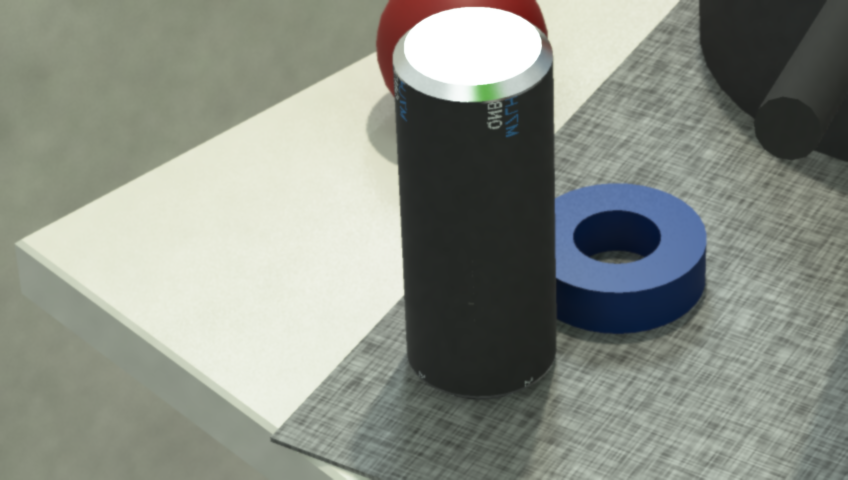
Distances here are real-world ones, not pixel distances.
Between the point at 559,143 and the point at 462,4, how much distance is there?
0.233 feet

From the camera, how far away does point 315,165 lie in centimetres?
123.9

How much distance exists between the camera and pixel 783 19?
1.206 meters

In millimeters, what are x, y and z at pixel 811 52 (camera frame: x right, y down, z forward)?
(125, -61, 1040)

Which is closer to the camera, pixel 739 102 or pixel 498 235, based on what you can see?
pixel 498 235

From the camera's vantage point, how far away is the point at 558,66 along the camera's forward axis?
1.287 m

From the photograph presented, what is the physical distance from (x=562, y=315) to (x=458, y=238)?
3.59 inches

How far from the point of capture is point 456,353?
1.106 m

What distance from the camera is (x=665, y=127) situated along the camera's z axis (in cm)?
124.7

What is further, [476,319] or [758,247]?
[758,247]

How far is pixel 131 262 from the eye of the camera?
47.02 inches

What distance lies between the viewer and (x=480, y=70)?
3.434 ft

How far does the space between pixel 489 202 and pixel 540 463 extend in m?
0.095

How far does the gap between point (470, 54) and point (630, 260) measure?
0.515 ft

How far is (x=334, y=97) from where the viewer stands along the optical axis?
127.5 cm

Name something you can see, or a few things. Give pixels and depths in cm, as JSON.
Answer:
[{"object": "can", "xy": [477, 201], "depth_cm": 106.4}]

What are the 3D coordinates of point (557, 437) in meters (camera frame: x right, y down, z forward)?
(0.046, 0.068, 1.105)

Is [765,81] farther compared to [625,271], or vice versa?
[765,81]
